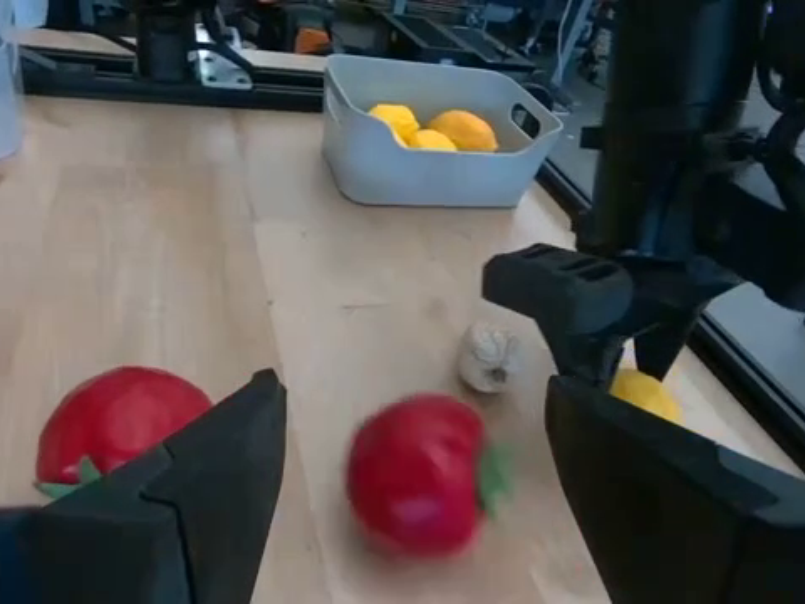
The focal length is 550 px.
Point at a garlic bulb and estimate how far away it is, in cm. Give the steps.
Location: (488, 358)
Edges: (482, 392), (495, 326)
Apparent span = √((495 − 482)² + (392 − 326)²) = 67 px
Real span ≈ 3.9 cm
Depth = focal length × real span ÷ apparent span = 550 × 3.9 ÷ 67 = 32.0 cm
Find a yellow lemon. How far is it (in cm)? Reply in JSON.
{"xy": [458, 123], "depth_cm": 51.8}
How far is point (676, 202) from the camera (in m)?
0.240
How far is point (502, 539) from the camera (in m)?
0.262
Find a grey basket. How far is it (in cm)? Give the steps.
Location: (388, 175)
Edges: (324, 128), (553, 141)
Apparent span = √((553 − 324)² + (141 − 128)²) = 229 px
Real span ≈ 19.9 cm
Depth = focal length × real span ÷ apparent span = 550 × 19.9 ÷ 229 = 47.8 cm
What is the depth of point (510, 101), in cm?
54.0
